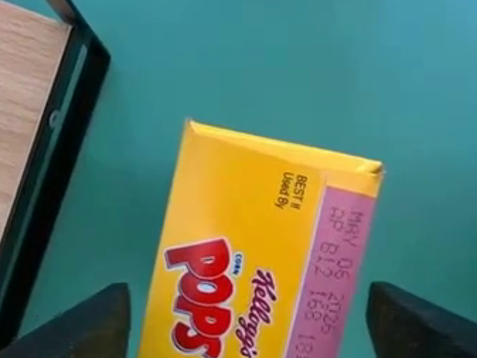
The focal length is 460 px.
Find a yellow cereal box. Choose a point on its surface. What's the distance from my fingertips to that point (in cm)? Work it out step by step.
Where the fingertips would meet: pixel (260, 310), depth ~ 10.9 cm
Yellow cereal box: pixel (271, 198), depth ~ 9.2 cm
Ahead = object depth - fingertip depth = 9.2 - 10.9 = -1.7 cm
Right of the fingertips ~ 0.0 cm
Down from the fingertips ~ -2.5 cm
Straight-line distance = sqrt(ahead**2 + right**2 + down**2) = sqrt((-1.7)**2 + 0.0**2 + (-2.5)**2) = 3.0 cm
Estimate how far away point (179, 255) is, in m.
0.093
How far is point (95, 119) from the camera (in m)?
0.213
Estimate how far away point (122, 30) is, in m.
0.210
